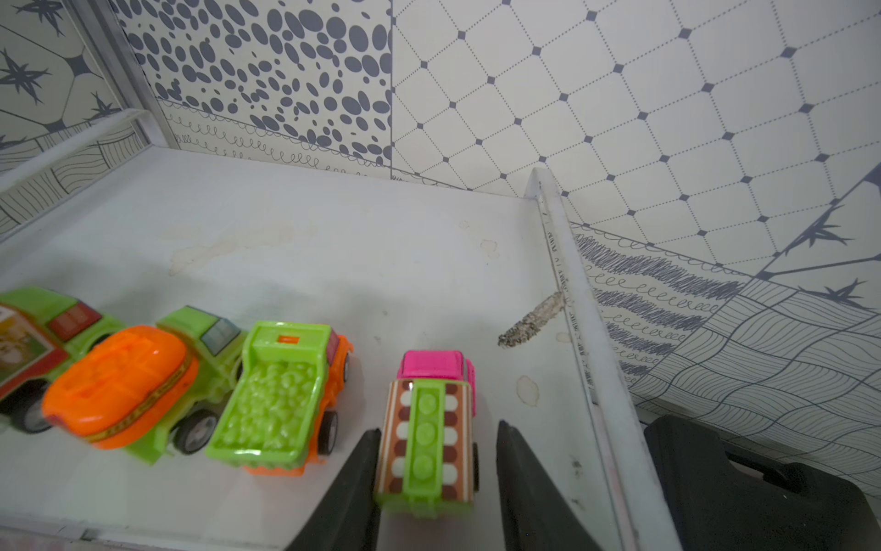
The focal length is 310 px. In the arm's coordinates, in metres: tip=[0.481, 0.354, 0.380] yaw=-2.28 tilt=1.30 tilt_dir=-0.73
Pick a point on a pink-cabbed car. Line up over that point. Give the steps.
Pink-cabbed car: at (431, 429)
Where the gripper would land: (438, 445)
Error right in the picture ≈ -0.004 m
Error up in the picture ≈ -0.002 m
Picture right, in the arm's axes = (cos(yaw), sin(yaw)) = (cos(-2.28), sin(-2.28)) = (-0.651, -0.759)
Picture up, in the arm's axes = (-sin(yaw), cos(yaw)) = (0.759, -0.651)
Move = error right · picture right + error up · picture up = -0.004 · (-0.651, -0.759) + (-0.002) · (0.759, -0.651) = (0.001, 0.004) m
Target = tip + move = (0.481, 0.354) + (0.001, 0.004) = (0.482, 0.358) m
Length of the move = √(0.001² + 0.004²) = 0.004 m
Lined up already (within 0.02 m)? 0.004 < 0.02, so yes
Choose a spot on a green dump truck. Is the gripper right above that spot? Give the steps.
Green dump truck: at (280, 396)
Where the gripper would land: (438, 445)
Error right in the picture ≈ -0.048 m
Error up in the picture ≈ 0.006 m
Picture right, in the arm's axes = (cos(yaw), sin(yaw)) = (cos(-2.28), sin(-2.28)) = (-0.651, -0.759)
Picture up, in the arm's axes = (-sin(yaw), cos(yaw)) = (0.759, -0.651)
Move = error right · picture right + error up · picture up = -0.048 · (-0.651, -0.759) + 0.006 · (0.759, -0.651) = (0.036, 0.033) m
Target = tip + move = (0.481, 0.354) + (0.036, 0.033) = (0.517, 0.387) m
Length of the move = √(0.036² + 0.033²) = 0.049 m
Lined up (within 0.02 m)? 0.049 ≥ 0.02, so no
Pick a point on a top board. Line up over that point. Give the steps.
Top board: at (334, 248)
Where the gripper would land: (438, 445)
Error right in the picture ≈ -0.059 m
Error up in the picture ≈ 0.101 m
Picture right, in the arm's axes = (cos(yaw), sin(yaw)) = (cos(-2.28), sin(-2.28)) = (-0.651, -0.759)
Picture up, in the arm's axes = (-sin(yaw), cos(yaw)) = (0.759, -0.651)
Move = error right · picture right + error up · picture up = -0.059 · (-0.651, -0.759) + 0.101 · (0.759, -0.651) = (0.115, -0.021) m
Target = tip + move = (0.481, 0.354) + (0.115, -0.021) = (0.596, 0.333) m
Length of the move = √(0.115² + (-0.021)²) = 0.117 m
Lined up already (within 0.02 m)? 0.117 ≥ 0.02, so no
